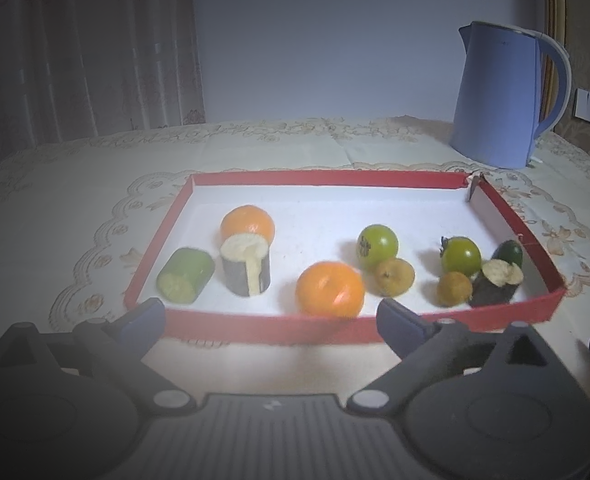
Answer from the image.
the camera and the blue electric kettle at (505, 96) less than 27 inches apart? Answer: yes
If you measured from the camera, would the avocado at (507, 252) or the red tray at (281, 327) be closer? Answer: the red tray
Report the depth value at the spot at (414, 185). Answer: 13.8 inches
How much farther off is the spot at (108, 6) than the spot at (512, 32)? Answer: 14.3 inches
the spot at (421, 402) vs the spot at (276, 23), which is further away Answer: the spot at (276, 23)
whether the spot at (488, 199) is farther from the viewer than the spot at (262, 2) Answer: no
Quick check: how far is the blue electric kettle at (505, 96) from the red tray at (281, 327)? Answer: 19.2 inches
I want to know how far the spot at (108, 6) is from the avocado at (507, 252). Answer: 44.2 inches
